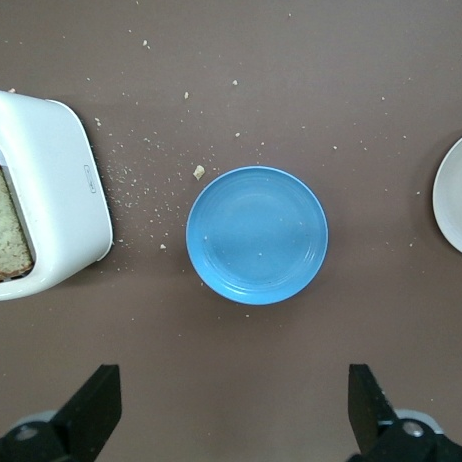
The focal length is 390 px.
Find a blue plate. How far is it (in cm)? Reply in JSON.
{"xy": [255, 227], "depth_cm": 55.6}
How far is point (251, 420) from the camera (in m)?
0.619
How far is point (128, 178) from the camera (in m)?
0.548
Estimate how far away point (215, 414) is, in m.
0.617
